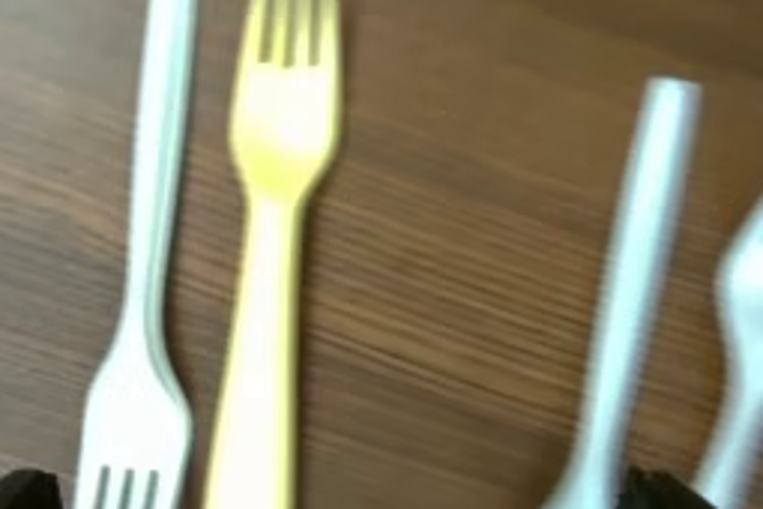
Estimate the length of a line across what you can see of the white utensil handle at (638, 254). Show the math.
True span ≈ 11.0 cm
Endpoints: (584, 504), (676, 83)
Span in pixels = √((676 - 584)² + (504 - 83)²) = 431 px
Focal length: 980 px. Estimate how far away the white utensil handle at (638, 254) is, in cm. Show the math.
Depth = focal length · true span / span in pixels = 980 · 11.0 / 431 = 25.0 cm
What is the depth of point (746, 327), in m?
0.246
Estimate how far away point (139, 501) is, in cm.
25.0
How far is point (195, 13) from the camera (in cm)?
25.1
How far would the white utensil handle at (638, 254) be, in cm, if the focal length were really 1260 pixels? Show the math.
Depth = focal length · true span / span in pixels = 1260 · 11.0 / 431 = 32.2 cm
